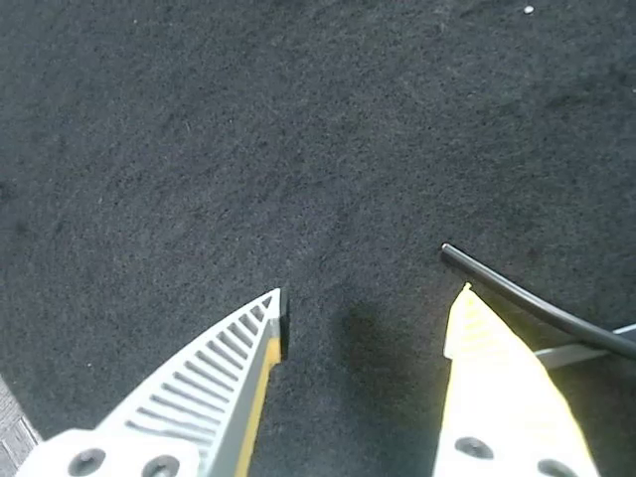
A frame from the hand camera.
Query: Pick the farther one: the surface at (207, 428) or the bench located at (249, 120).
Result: bench located at (249, 120)
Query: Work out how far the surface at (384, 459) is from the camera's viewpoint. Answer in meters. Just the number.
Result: 0.130
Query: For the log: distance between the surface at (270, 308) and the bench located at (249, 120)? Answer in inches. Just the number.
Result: 2.7
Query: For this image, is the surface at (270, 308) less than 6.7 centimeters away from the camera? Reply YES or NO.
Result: NO
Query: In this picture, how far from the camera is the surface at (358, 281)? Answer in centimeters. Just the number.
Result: 13.6
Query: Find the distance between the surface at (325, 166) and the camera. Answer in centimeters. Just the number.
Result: 14.2
